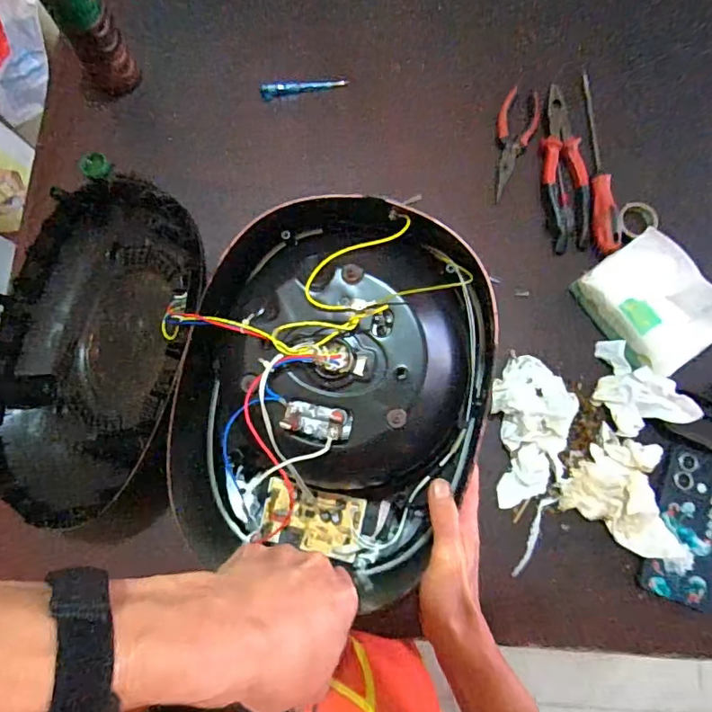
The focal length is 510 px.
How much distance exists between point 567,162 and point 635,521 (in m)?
0.43

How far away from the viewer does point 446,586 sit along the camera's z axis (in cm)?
39.2

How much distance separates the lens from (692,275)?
523 millimetres

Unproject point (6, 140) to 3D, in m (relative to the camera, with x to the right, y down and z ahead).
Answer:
(-0.817, -0.503, 1.183)

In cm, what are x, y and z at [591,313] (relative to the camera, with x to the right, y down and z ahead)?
(27.6, -5.0, 59.4)

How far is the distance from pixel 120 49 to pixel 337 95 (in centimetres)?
27.4

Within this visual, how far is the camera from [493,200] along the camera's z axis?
2.070 ft

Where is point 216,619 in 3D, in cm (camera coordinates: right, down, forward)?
(-6.6, 12.4, 23.7)

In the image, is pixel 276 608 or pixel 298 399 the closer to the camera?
pixel 276 608

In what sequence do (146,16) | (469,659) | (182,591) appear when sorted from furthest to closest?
(146,16) > (469,659) > (182,591)

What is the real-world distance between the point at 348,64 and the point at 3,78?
120.6 cm

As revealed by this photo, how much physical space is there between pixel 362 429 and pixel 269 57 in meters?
0.52

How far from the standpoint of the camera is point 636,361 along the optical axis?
565mm

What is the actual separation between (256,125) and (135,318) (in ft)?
1.01

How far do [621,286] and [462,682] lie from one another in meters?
0.42

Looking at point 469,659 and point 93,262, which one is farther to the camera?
point 93,262

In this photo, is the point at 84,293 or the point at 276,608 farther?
the point at 84,293

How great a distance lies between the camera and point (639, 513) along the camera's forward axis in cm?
53.2

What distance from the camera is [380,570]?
1.660ft

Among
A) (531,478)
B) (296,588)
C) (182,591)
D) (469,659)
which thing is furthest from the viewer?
(531,478)

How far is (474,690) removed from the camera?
15.00 inches

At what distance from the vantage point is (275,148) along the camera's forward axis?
67.4 cm

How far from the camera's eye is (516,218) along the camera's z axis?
2.042ft
